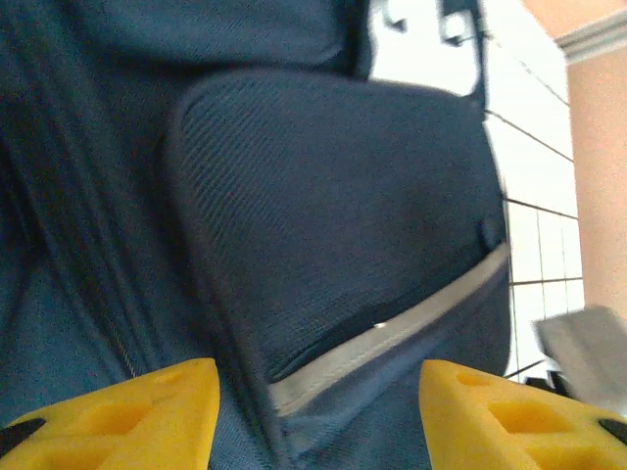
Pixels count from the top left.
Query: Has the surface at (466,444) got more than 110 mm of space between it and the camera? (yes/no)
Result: No
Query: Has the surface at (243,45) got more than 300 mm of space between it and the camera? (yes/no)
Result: No
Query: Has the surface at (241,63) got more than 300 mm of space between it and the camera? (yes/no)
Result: No
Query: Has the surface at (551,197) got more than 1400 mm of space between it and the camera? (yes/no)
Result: No
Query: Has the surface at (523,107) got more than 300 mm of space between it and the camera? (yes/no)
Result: Yes
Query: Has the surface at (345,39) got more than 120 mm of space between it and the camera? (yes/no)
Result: Yes
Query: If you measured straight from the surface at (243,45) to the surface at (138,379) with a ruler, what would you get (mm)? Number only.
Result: 126
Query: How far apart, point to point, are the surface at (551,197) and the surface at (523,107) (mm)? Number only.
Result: 142
